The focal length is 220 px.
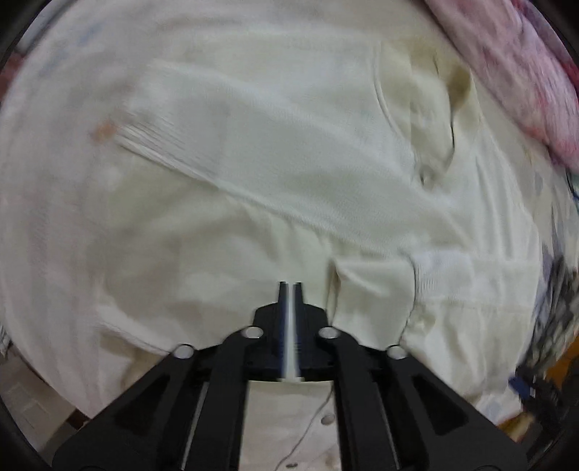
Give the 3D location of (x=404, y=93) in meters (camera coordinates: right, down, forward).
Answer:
(0.102, -0.123, 0.150)

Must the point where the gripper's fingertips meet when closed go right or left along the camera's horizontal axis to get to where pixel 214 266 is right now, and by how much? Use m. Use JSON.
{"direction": "left", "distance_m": 0.051}

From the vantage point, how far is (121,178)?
5.28 inches

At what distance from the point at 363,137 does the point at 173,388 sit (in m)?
0.181

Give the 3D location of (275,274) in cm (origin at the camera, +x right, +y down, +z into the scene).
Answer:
(-1.0, 2.8, 14.7)

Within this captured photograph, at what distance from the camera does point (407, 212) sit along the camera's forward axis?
157mm

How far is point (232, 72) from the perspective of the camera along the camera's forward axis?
0.449 ft

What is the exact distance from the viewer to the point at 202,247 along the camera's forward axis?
0.142 metres

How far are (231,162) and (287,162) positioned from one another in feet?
0.126

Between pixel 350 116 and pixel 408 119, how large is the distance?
2.23 inches

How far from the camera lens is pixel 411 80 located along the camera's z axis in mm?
150

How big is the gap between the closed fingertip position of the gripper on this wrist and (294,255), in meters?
0.026

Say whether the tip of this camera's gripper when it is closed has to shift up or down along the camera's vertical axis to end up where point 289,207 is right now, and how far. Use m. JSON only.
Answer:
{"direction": "up", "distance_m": 0.051}

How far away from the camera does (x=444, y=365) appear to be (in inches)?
6.51

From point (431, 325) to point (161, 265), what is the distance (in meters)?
0.233

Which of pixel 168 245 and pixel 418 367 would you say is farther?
pixel 168 245

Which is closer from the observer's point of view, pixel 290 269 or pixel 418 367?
pixel 418 367

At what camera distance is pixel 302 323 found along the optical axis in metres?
0.091

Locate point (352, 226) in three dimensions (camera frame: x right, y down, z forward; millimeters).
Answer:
(43, -3, 152)

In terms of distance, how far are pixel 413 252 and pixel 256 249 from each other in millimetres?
122

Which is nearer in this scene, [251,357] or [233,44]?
[251,357]

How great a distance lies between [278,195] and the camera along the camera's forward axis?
14.6 centimetres

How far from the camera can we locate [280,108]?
14.3cm

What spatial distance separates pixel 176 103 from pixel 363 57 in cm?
16.4

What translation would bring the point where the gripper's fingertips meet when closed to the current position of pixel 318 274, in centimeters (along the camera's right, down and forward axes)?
(2.0, -0.5, 1.9)
